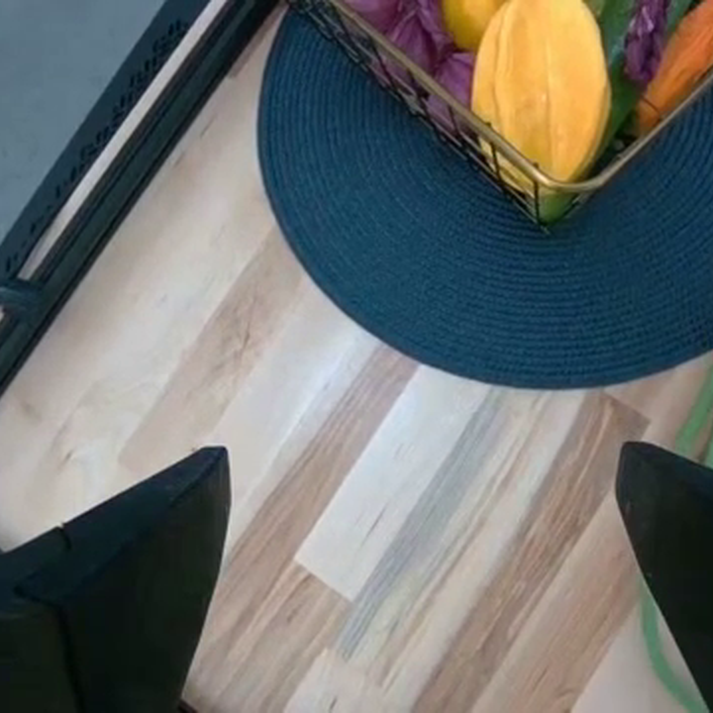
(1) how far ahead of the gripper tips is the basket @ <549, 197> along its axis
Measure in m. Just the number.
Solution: 0.245
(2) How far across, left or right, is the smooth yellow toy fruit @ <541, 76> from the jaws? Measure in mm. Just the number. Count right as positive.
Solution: 77
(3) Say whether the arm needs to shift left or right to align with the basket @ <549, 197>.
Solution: right
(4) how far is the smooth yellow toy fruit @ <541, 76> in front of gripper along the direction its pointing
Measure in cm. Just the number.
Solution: 25.0
